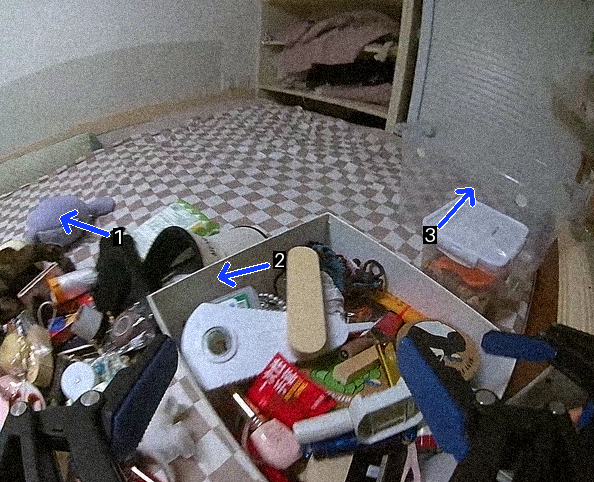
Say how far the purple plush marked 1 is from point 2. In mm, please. 396
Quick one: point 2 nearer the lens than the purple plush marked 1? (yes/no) Yes
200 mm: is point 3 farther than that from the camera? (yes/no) Yes
